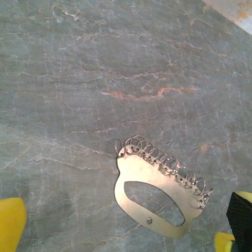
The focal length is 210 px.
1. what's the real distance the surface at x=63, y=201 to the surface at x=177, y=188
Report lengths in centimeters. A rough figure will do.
16
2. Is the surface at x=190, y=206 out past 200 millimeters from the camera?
yes
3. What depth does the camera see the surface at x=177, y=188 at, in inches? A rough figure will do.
11
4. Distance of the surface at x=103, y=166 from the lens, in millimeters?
247
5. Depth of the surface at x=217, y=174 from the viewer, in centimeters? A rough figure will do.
33
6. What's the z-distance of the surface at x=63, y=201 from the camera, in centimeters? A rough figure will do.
22
